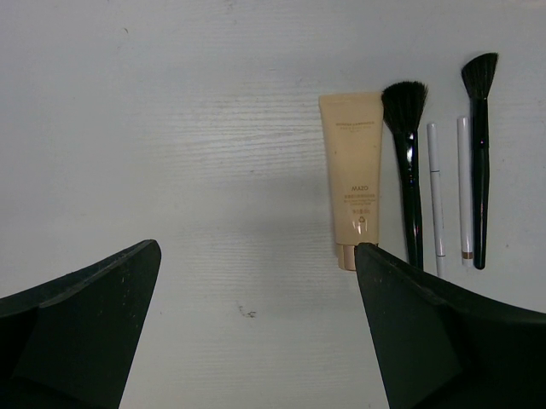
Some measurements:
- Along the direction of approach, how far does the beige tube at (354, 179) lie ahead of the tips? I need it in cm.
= 10.3
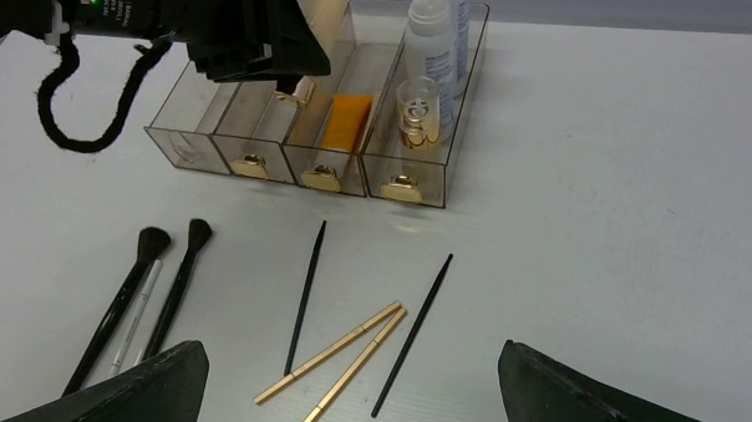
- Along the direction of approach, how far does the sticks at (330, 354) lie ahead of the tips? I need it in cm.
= 15.2
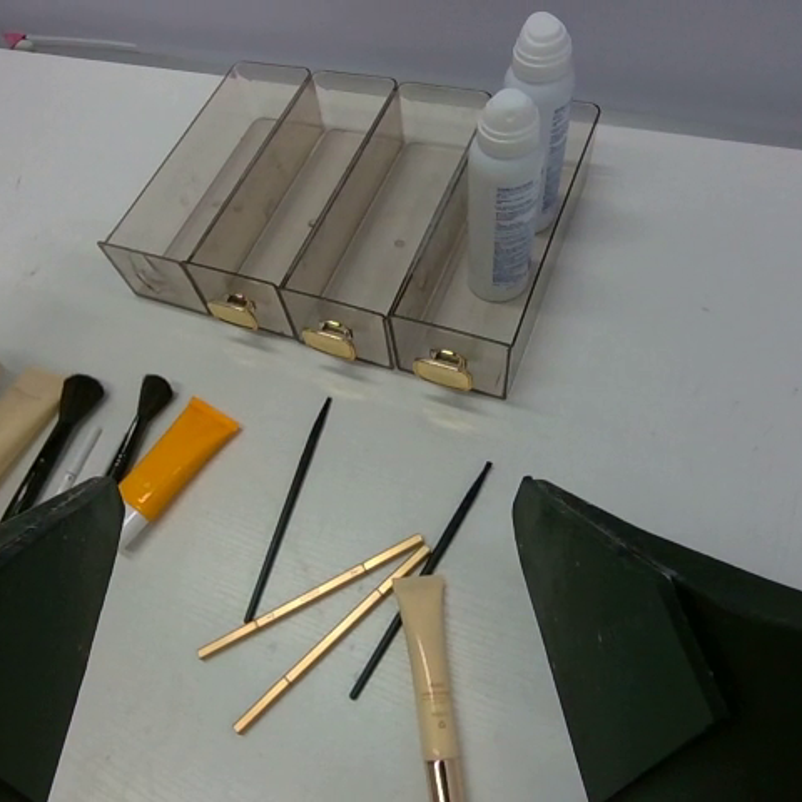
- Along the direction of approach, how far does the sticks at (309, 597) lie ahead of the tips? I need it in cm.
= 8.8
